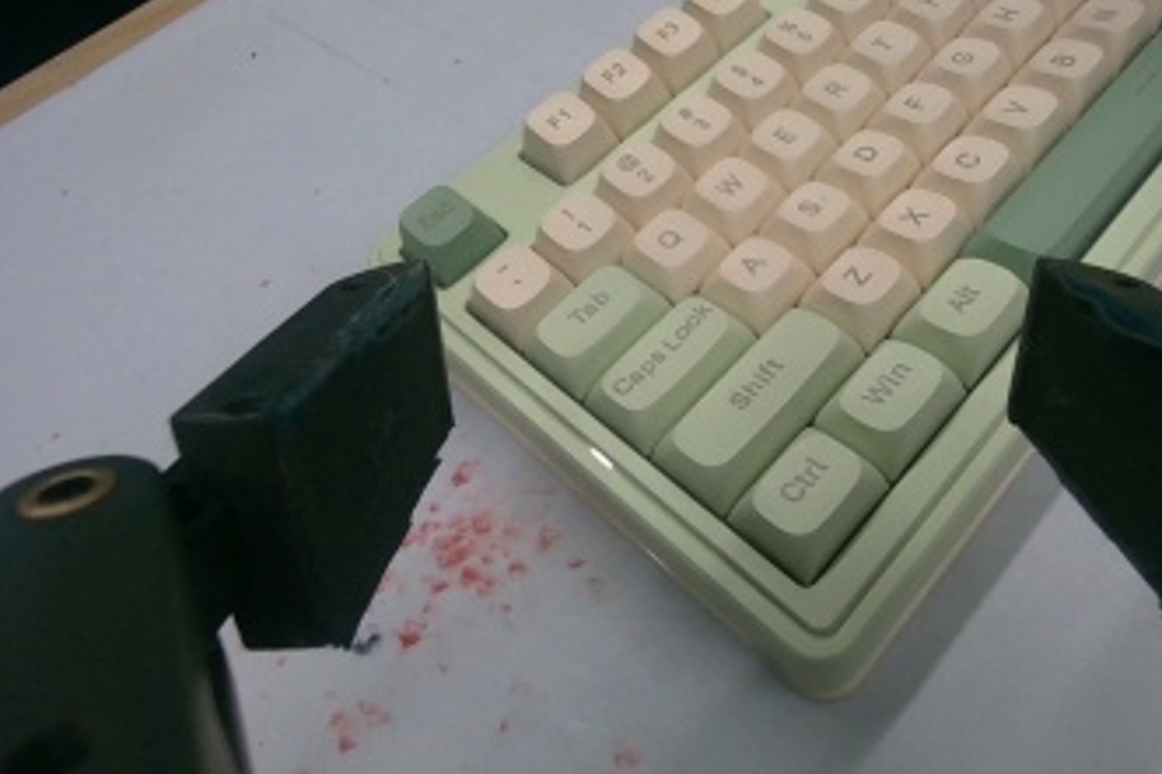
**To reach the pale green key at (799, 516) in this image, which way should the keyboard at (901, 113) go vertically?**
down

**Is the width of the pale green key larger than 0.9 centimeters?**
Yes

**Should the keyboard at (901, 113) be moved right or left so that it lands in the horizontal middle of the photo?**
left

